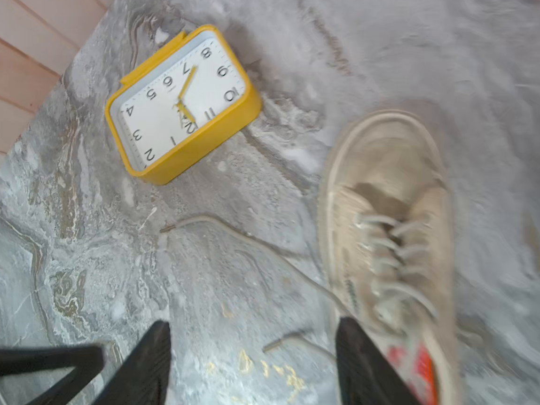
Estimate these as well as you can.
Prompt: If the yellow clock at column 182, row 105 and the red insole at column 421, row 369 are sorted by x with reverse=False, which ends up last, the yellow clock at column 182, row 105 or the red insole at column 421, row 369?
Response: the red insole

Prompt: Would the camera flash's light be weaker by the time it reached the red insole at column 421, row 369 than at the yellow clock at column 182, row 105?
Response: no

Prompt: Suppose a depth sensor read the yellow clock at column 182, row 105 as exactly as far away as the red insole at column 421, row 369, and the reading for the red insole at column 421, row 369 was accurate. Was the reading for the yellow clock at column 182, row 105 too low or too high?
Response: too low

Prompt: If the photo were flipped horizontally, which side would the red insole at column 421, row 369 be on, right or left?
Response: left

